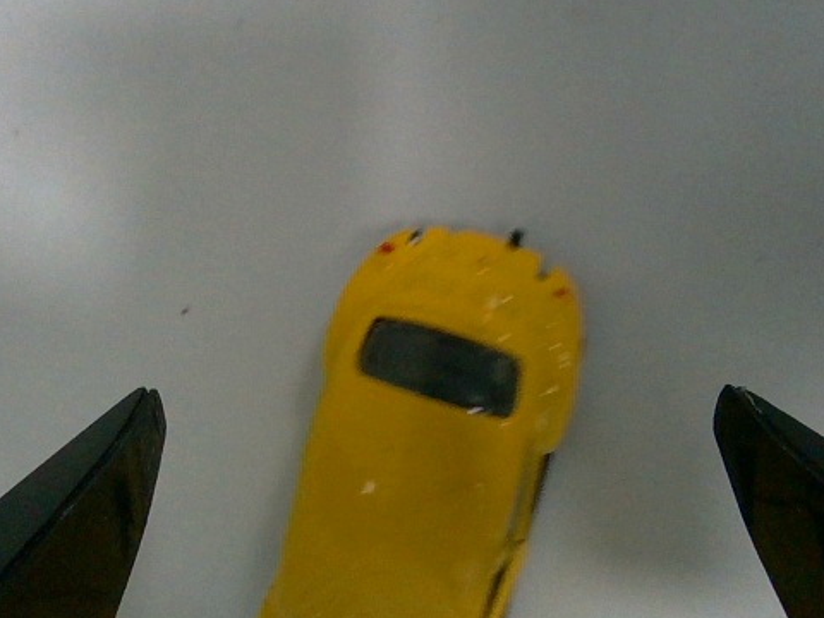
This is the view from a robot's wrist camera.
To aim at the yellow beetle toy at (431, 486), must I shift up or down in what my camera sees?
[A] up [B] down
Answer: [B]
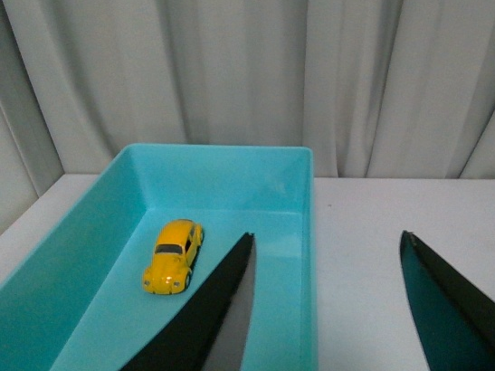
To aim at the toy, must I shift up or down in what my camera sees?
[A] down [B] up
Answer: [A]
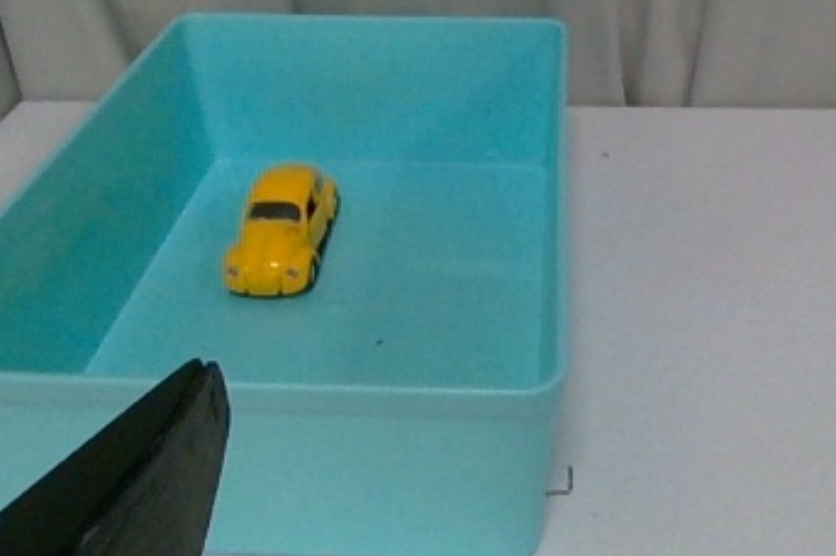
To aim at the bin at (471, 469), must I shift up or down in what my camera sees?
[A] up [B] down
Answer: [B]
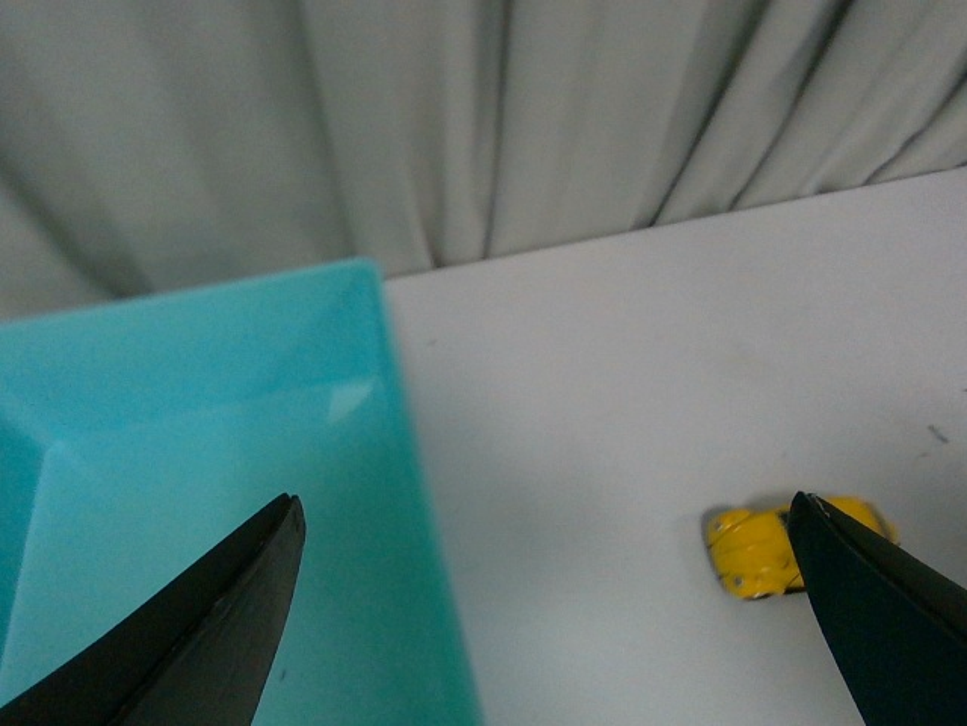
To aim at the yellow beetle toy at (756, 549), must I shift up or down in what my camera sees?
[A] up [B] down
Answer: [B]
